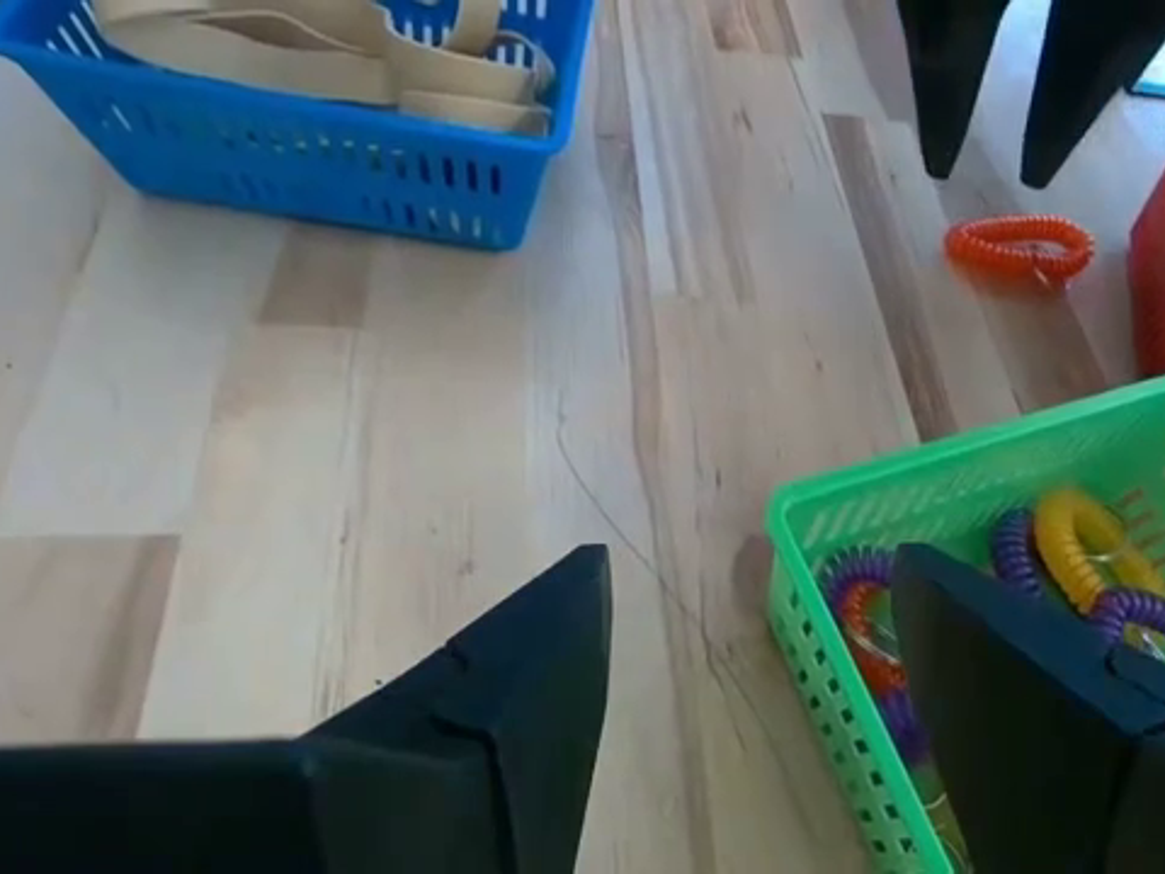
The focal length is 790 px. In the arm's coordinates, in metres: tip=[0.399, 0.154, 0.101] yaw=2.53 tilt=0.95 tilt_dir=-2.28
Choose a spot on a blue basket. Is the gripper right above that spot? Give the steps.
Blue basket: pixel (209, 142)
Going straight down, the gripper lands at: (675, 746)
Offset right in the image ≈ -0.147 m
Offset up in the image ≈ 0.154 m
Image right, in the arm's axes = (cos(yaw), sin(yaw)) = (cos(2.53), sin(2.53)) = (-0.819, 0.574)
Image up, in the arm's axes = (-sin(yaw), cos(yaw)) = (-0.574, -0.819)
Move = offset right * image right + offset up * image up = -0.147 * (-0.819, 0.574) + 0.154 * (-0.574, -0.819) = (0.032, -0.211) m
Target = tip + move = (0.399, 0.154) + (0.032, -0.211) = (0.431, -0.057) m
Length of the move = sqrt(0.032^2 + (-0.211)^2) = 0.213 m
Lined up (within 0.02 m)? 0.213 >= 0.02, so no
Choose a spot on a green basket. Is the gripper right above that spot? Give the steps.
Green basket: pixel (1154, 445)
Going straight down, the gripper lands at: (675, 746)
Offset right in the image ≈ 0.142 m
Offset up in the image ≈ 0.085 m
Image right, in the arm's axes = (cos(yaw), sin(yaw)) = (cos(2.53), sin(2.53)) = (-0.819, 0.574)
Image up, in the arm's axes = (-sin(yaw), cos(yaw)) = (-0.574, -0.819)
Move = offset right * image right + offset up * image up = 0.142 * (-0.819, 0.574) + 0.085 * (-0.574, -0.819) = (-0.165, 0.012) m
Target = tip + move = (0.399, 0.154) + (-0.165, 0.012) = (0.234, 0.166) m
Length of the move = sqrt((-0.165)^2 + 0.012^2) = 0.165 m
Lined up (within 0.02 m)? 0.165 >= 0.02, so no
